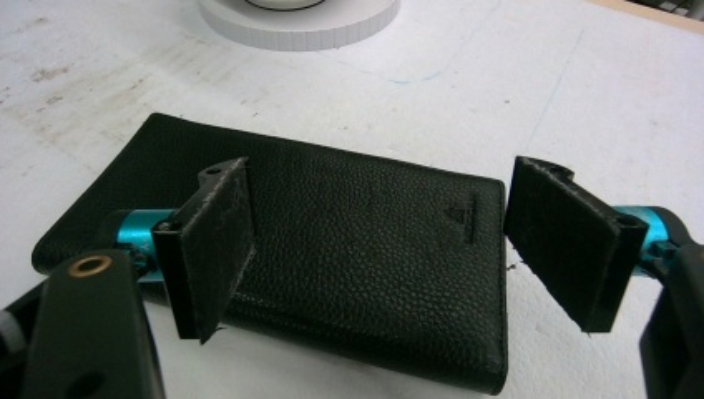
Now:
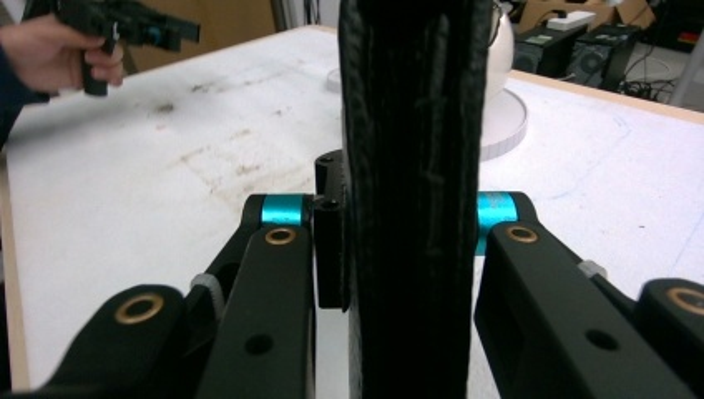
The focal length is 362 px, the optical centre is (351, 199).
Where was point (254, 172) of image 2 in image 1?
[61, 76]
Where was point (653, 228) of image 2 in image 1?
[516, 102]
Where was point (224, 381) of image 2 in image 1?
on the gripper
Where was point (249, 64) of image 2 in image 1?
out of view
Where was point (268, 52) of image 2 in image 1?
out of view
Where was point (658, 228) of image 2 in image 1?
[521, 101]
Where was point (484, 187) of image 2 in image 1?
[355, 74]
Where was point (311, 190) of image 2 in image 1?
[145, 94]
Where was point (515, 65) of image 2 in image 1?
out of view
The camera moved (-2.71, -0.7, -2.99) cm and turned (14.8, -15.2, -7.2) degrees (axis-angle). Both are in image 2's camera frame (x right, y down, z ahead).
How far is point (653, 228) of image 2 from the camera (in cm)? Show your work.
Same point in image 1: (516, 102)
Lens distortion: small
Without the rotation = (516, 102) rotated by (-14.8, 15.2, 7.2) degrees = (651, 220)
Shift in y = 220 − 228 = -8 px, too small to triangulate
Estimated depth ≈ 22.9 cm
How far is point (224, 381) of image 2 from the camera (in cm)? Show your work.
Same point in image 1: it moves with the camera, so can't triangulate
Estimated depth ≈ 4.5 cm
